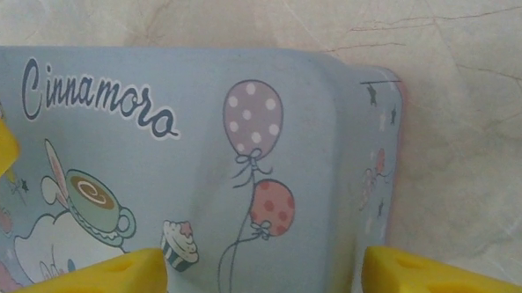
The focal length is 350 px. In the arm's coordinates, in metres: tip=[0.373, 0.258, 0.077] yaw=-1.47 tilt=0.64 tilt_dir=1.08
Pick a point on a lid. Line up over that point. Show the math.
Lid: pixel (244, 142)
Where the gripper would land: (262, 265)
Offset right in the picture: about 0.004 m
Offset up in the picture: about 0.035 m
Picture right, in the arm's axes = (cos(yaw), sin(yaw)) = (cos(-1.47), sin(-1.47)) = (0.101, -0.995)
Picture up, in the arm's axes = (-sin(yaw), cos(yaw)) = (0.995, 0.101)
Move = offset right * picture right + offset up * picture up = 0.004 * (0.101, -0.995) + 0.035 * (0.995, 0.101) = (0.035, 0.000) m
Target = tip + move = (0.373, 0.258) + (0.035, 0.000) = (0.408, 0.258) m
Length of the move = sqrt(0.035^2 + 0.000^2) = 0.035 m
Lined up to begin with (within 0.02 m)? 0.035 >= 0.02, so no
